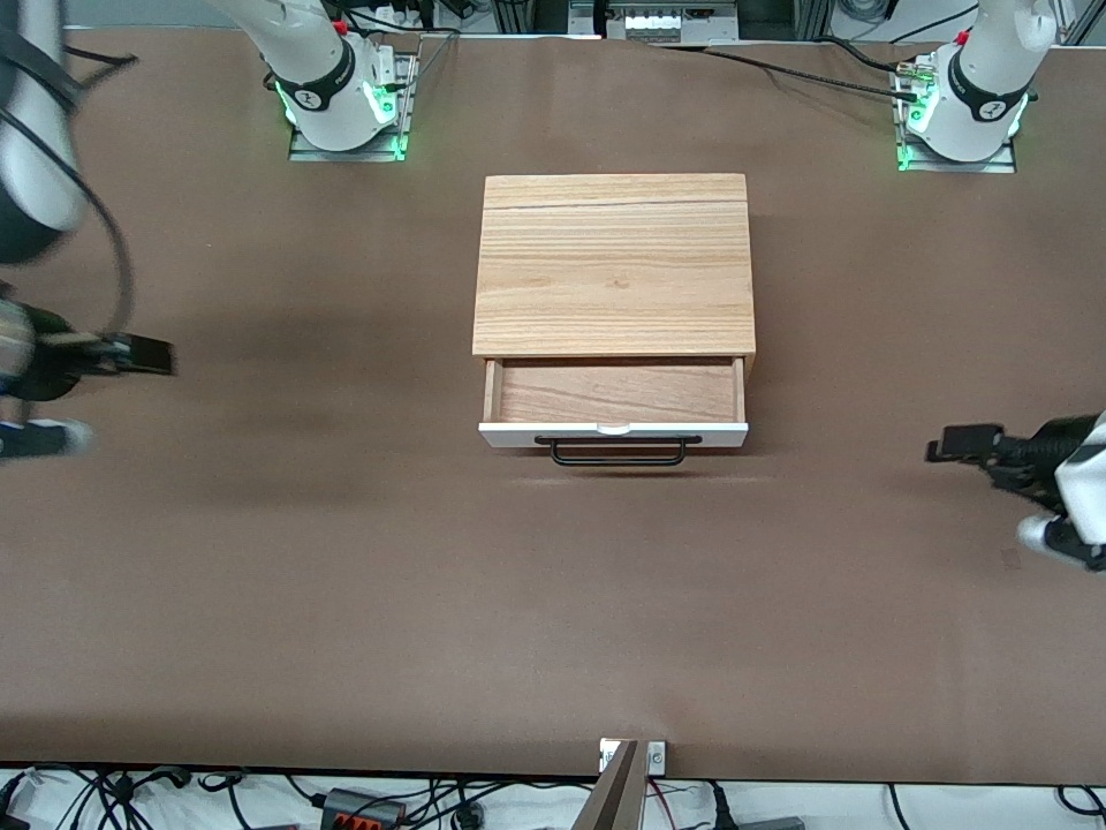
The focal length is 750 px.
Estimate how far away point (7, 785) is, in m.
0.959
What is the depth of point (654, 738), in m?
0.967
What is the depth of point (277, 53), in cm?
108.6
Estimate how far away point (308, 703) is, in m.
0.988
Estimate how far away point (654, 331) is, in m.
0.926
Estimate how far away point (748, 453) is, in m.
1.102
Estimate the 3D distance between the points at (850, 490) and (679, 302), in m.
0.382
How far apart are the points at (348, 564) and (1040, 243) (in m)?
1.168
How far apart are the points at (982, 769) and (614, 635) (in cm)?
49.8
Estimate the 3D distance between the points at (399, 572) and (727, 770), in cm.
51.2
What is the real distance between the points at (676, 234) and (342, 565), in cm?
64.4
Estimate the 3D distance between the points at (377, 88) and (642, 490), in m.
0.819
